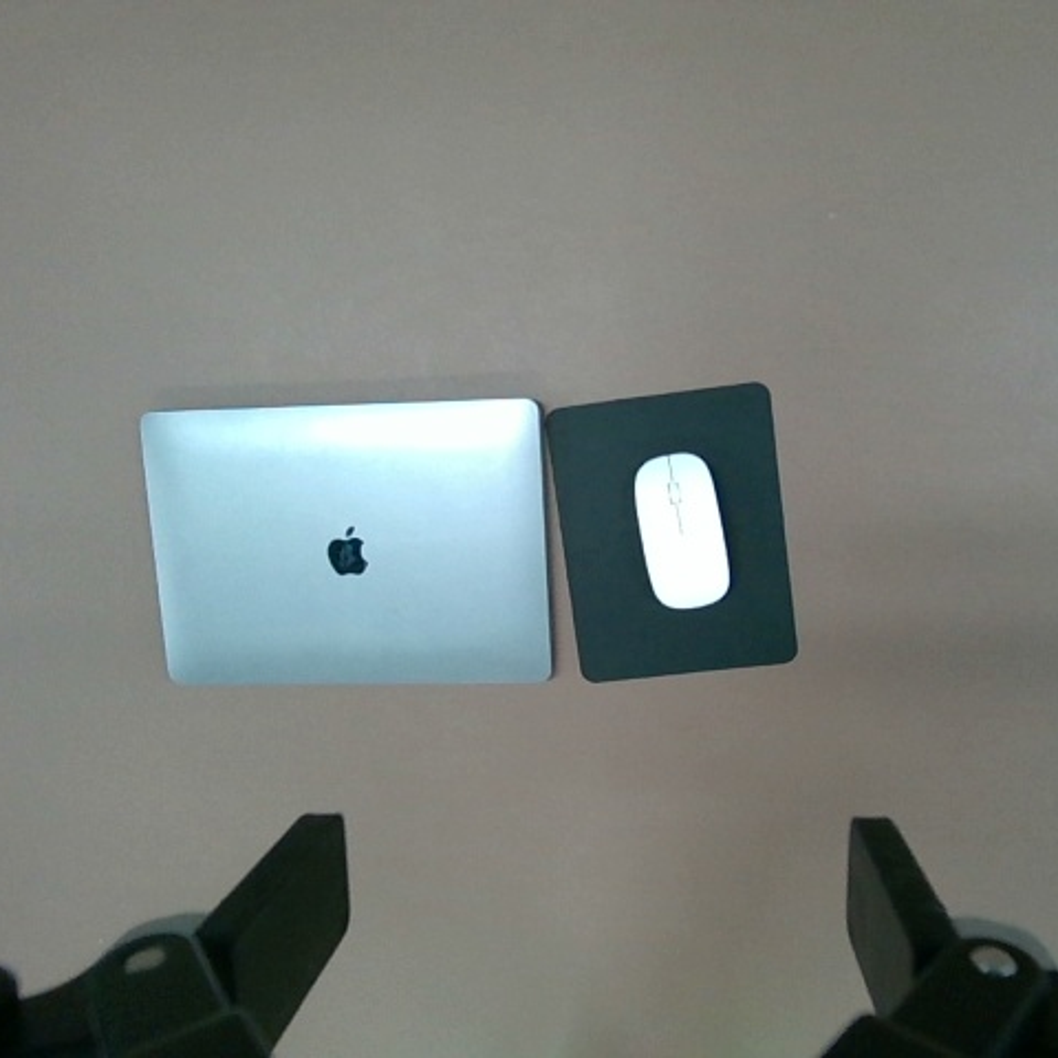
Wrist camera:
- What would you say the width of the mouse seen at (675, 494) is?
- About 57mm.
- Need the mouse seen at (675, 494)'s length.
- Around 112mm long.
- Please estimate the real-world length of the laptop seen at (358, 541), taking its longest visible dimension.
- close to 305mm
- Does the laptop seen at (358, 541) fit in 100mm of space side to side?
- no
